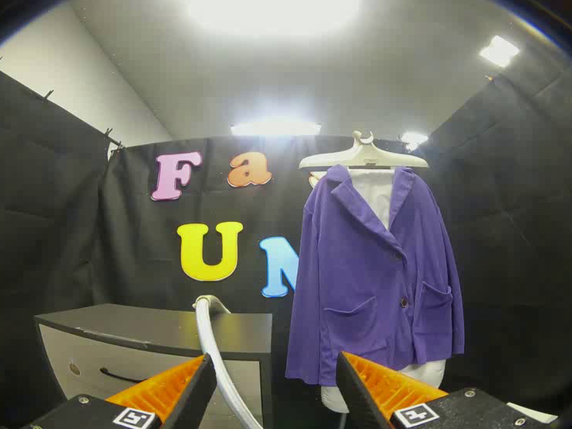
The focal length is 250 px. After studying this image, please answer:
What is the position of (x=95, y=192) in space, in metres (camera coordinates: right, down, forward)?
(-1.001, -0.182, 1.074)

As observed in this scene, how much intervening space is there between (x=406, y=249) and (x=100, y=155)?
1.554 m

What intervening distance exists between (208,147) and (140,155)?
0.399 meters

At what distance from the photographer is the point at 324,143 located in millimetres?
1432

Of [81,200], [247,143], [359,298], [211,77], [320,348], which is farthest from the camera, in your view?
[211,77]

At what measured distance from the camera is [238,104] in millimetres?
2638

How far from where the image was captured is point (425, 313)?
0.476m

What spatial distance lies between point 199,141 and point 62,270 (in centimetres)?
104.7

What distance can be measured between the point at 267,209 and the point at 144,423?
3.864ft

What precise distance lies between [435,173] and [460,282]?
70.8 cm

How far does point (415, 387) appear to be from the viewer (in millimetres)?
77

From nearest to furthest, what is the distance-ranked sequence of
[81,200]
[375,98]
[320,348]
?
1. [320,348]
2. [81,200]
3. [375,98]

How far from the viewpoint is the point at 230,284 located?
106.4cm

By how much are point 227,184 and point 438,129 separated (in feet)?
4.104

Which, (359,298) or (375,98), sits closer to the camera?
(359,298)

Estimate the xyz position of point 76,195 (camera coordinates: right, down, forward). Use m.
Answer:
(-1.012, -0.159, 0.933)

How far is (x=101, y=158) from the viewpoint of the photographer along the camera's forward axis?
115.3 cm

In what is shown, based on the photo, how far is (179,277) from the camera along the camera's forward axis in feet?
3.423

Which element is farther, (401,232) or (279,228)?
(279,228)

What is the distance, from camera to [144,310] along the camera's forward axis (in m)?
0.547

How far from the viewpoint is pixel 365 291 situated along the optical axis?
0.521 metres

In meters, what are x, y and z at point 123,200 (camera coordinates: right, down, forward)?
(-0.825, -0.112, 1.112)

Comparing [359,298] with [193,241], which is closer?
[359,298]
